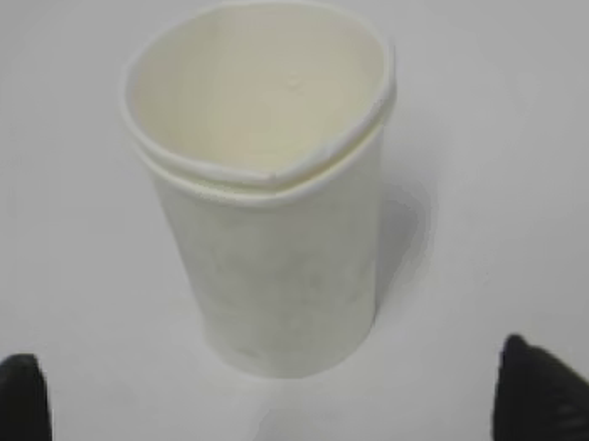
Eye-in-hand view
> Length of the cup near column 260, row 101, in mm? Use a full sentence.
The physical length of the cup near column 260, row 101 comes to roughly 104 millimeters.
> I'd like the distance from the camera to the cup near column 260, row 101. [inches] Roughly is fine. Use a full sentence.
Relative to the camera, the cup near column 260, row 101 sits at a depth of 9 inches.
